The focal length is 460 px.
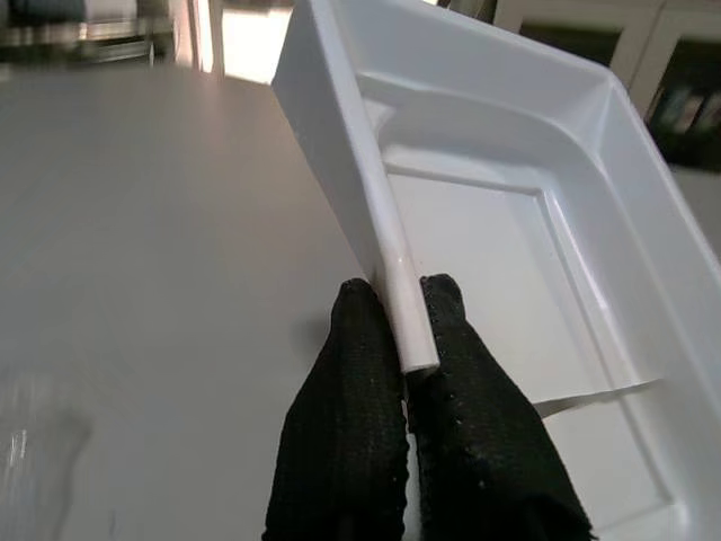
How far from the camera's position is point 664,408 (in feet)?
0.481

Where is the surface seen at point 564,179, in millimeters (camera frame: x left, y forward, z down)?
(-79, 175, -32)

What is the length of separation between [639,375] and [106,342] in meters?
0.202

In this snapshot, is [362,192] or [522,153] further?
[522,153]

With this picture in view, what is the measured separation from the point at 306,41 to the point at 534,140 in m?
0.098

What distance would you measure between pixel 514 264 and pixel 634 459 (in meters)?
0.070

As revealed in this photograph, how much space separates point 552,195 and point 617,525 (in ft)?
0.361

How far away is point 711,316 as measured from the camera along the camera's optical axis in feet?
0.463

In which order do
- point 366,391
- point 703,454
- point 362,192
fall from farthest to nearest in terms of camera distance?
point 703,454 > point 362,192 > point 366,391

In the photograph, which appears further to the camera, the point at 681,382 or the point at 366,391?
the point at 681,382

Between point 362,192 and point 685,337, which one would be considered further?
point 685,337

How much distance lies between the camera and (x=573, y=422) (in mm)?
137

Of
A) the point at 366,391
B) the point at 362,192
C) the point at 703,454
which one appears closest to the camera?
the point at 366,391

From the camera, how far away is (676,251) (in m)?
0.152

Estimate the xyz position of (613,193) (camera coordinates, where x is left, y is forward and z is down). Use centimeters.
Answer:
(-9.3, 16.7, -2.5)

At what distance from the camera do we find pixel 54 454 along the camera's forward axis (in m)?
0.140

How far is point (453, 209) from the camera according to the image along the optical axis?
0.151 meters

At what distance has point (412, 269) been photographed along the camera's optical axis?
77 mm

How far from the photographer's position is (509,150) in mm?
167

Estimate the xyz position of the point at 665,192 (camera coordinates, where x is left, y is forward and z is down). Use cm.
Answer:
(-10.6, 15.8, -2.4)

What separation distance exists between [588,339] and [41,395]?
7.47 inches

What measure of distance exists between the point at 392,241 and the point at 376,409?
30mm

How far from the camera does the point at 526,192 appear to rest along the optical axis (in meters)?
0.173
